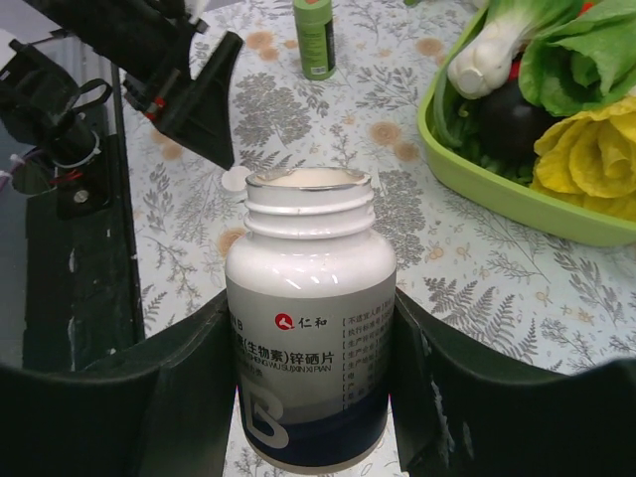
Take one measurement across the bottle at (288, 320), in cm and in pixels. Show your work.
Real span ≈ 4.6 cm
Edge pixels: (231, 320), (393, 320)
Apparent span = 393 - 231 = 162 px
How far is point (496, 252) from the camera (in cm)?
41.4
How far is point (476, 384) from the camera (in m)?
0.06
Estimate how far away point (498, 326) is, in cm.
37.9
